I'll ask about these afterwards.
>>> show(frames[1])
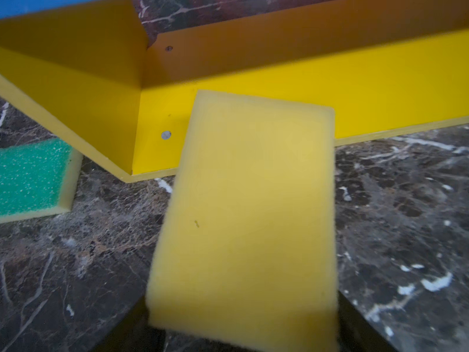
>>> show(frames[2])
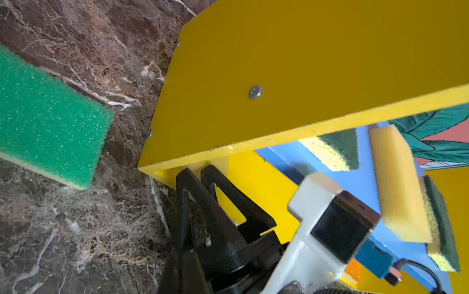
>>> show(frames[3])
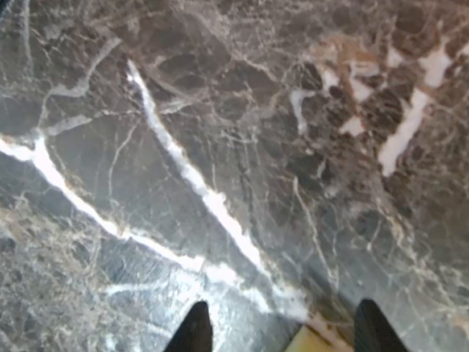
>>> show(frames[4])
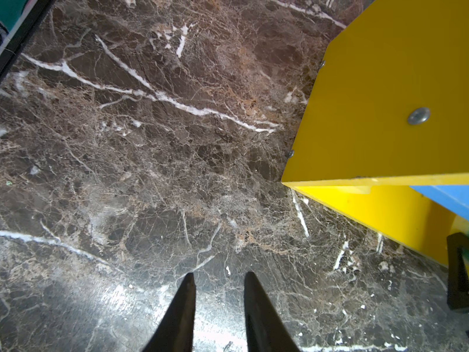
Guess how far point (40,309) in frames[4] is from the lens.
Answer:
Point (40,309) in frames[4] has a depth from the camera of 175 mm.
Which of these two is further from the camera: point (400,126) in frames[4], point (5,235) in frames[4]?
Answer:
Measured from the camera, the farther of point (400,126) in frames[4] and point (5,235) in frames[4] is point (5,235) in frames[4].
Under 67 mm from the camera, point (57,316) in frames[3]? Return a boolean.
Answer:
false
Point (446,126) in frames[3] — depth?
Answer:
The picture puts point (446,126) in frames[3] at a depth of 108 mm.
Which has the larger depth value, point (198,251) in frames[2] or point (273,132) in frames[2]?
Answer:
Of point (198,251) in frames[2] and point (273,132) in frames[2], the more remote from the camera is point (198,251) in frames[2].
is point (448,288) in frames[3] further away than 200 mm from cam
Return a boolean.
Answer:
false
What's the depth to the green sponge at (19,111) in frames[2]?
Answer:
The camera sees the green sponge at (19,111) in frames[2] at a depth of 177 mm.
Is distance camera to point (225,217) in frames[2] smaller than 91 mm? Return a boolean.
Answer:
false
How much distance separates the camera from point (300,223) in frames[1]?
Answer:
The picture puts point (300,223) in frames[1] at a depth of 77 mm.
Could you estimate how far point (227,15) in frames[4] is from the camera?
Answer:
Point (227,15) in frames[4] appears at a camera distance of 248 mm.
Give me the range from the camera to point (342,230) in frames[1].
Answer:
As far as I can tell, point (342,230) in frames[1] is 154 mm from the camera.
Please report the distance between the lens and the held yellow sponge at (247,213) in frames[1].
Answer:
As far as I can tell, the held yellow sponge at (247,213) in frames[1] is 79 mm from the camera.
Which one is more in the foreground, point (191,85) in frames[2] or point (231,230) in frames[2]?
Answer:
Of point (191,85) in frames[2] and point (231,230) in frames[2], the one in front from the camera's view is point (231,230) in frames[2].
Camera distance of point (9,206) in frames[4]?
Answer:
The camera is separated from point (9,206) in frames[4] by 171 mm.
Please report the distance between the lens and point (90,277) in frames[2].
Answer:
The distance from the camera to point (90,277) in frames[2] comes out to 224 mm.
